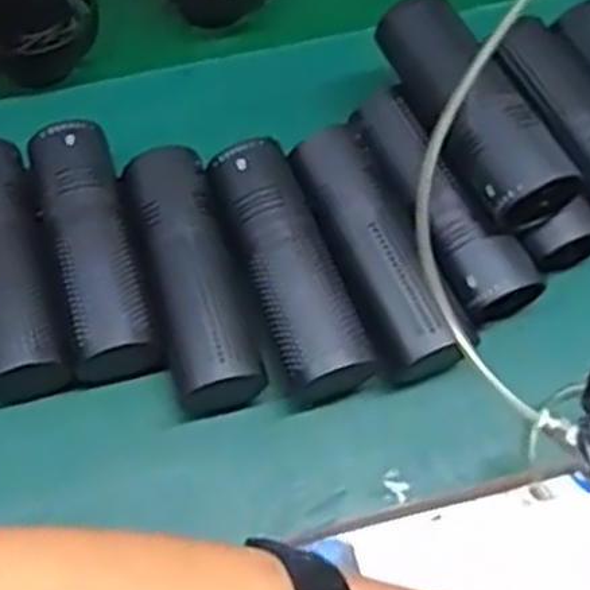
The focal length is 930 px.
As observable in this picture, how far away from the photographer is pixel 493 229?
58.5cm

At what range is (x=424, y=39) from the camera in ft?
2.07

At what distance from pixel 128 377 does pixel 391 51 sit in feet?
0.92

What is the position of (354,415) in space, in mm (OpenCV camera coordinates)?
(35, 72, 583)

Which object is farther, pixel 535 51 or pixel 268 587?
pixel 535 51

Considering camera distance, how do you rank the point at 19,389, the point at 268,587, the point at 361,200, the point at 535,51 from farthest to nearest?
the point at 535,51 → the point at 361,200 → the point at 19,389 → the point at 268,587

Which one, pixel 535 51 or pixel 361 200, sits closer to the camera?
pixel 361 200

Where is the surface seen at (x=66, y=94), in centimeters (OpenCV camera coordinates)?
(-16.8, -14.7, 65.9)

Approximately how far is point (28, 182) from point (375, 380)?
0.25 m

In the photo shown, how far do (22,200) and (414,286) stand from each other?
24.9 cm

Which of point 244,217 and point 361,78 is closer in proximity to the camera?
point 244,217

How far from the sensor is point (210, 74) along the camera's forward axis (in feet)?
2.25

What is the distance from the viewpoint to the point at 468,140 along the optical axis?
1.889 ft

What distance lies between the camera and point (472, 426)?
0.59 meters

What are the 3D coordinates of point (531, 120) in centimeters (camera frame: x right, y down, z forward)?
(13.9, -10.5, 56.6)

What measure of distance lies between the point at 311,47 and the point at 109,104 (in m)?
0.16

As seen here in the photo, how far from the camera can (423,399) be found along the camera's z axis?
0.59m

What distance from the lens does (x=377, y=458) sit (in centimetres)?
57.5

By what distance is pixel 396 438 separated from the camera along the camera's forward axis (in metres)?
0.58

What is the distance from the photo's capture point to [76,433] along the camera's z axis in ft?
1.84

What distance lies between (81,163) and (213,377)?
6.54 inches

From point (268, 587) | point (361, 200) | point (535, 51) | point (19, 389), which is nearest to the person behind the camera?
point (268, 587)

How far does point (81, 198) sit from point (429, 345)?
22.9cm
